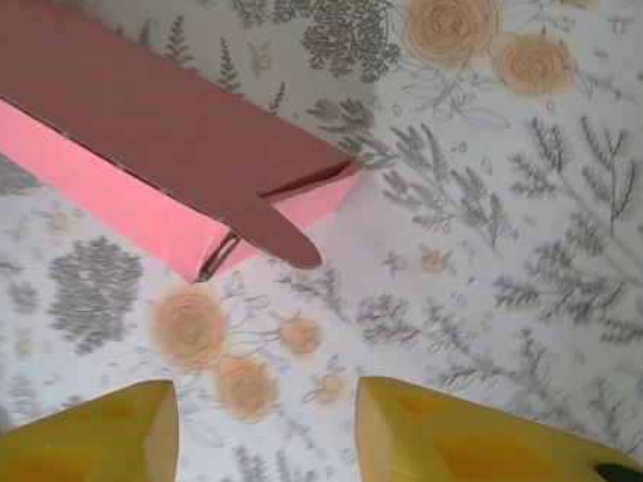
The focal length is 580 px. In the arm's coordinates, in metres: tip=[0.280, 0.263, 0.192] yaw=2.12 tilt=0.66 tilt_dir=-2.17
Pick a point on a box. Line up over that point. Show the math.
Box: at (79, 116)
Spot straight below the gripper: (383, 323)
Error right in the picture ≈ -0.067 m
Error up in the picture ≈ 0.067 m
Picture right, in the arm's axes = (cos(yaw), sin(yaw)) = (cos(2.12), sin(2.12)) = (-0.522, 0.853)
Picture up, in the arm's axes = (-sin(yaw), cos(yaw)) = (-0.853, -0.522)
Move = error right * picture right + error up * picture up = -0.067 * (-0.522, 0.853) + 0.067 * (-0.853, -0.522) = (-0.022, -0.092) m
New position = tip + move = (0.280, 0.263) + (-0.022, -0.092) = (0.258, 0.171) m
Length of the move = sqrt((-0.022)^2 + (-0.092)^2) = 0.095 m
Lined up already (within 0.02 m)? 0.095 >= 0.02, so no
